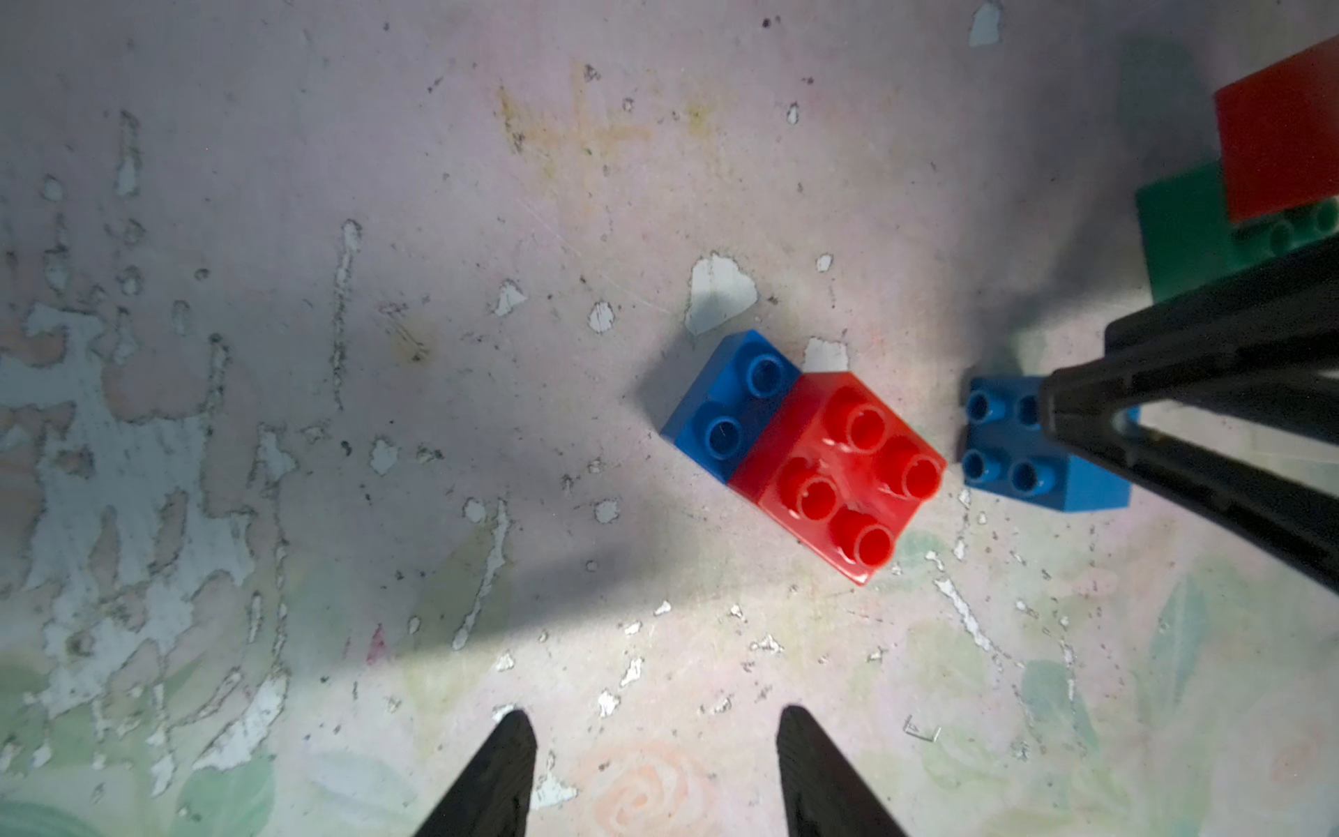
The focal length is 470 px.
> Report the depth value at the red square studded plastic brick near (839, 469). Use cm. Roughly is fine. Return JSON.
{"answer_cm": 9}
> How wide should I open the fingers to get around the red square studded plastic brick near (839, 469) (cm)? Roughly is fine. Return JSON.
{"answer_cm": 3}
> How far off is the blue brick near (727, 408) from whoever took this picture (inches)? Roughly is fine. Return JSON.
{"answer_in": 4}
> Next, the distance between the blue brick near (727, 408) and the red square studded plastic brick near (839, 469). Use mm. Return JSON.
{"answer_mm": 27}
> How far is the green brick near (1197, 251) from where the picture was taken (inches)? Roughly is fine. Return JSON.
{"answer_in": 5}
